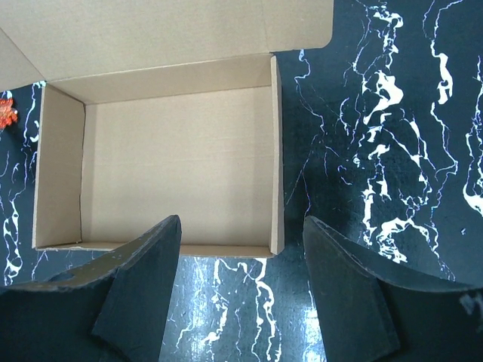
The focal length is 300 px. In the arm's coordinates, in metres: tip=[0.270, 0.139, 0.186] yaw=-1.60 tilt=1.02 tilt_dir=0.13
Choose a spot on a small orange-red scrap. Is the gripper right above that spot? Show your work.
Small orange-red scrap: at (9, 117)
Spot straight below the gripper: (273, 222)
Gap right in the picture: about -0.375 m
Gap up in the picture: about 0.148 m
Picture right, in the arm's axes = (cos(yaw), sin(yaw)) = (cos(-1.60), sin(-1.60)) = (-0.029, -1.000)
Picture up, in the arm's axes = (-sin(yaw), cos(yaw)) = (1.000, -0.029)
Move = gap right * picture right + gap up * picture up = -0.375 * (-0.029, -1.000) + 0.148 * (1.000, -0.029) = (0.159, 0.371) m
New position = tip + move = (0.270, 0.139) + (0.159, 0.371) = (0.429, 0.510) m
Distance to move = sqrt(0.159^2 + 0.371^2) = 0.404 m
Lined up (within 0.02 m)? 0.404 >= 0.02, so no
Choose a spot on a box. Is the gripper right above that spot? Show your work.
Box: at (161, 109)
Spot straight below the gripper: (273, 222)
Gap right in the picture: about -0.142 m
Gap up in the picture: about 0.136 m
Picture right, in the arm's axes = (cos(yaw), sin(yaw)) = (cos(-1.60), sin(-1.60)) = (-0.029, -1.000)
Picture up, in the arm's axes = (-sin(yaw), cos(yaw)) = (1.000, -0.029)
Move = gap right * picture right + gap up * picture up = -0.142 * (-0.029, -1.000) + 0.136 * (1.000, -0.029) = (0.140, 0.138) m
New position = tip + move = (0.270, 0.139) + (0.140, 0.138) = (0.410, 0.277) m
Distance to move = sqrt(0.140^2 + 0.138^2) = 0.197 m
Lined up (within 0.02 m)? 0.197 >= 0.02, so no
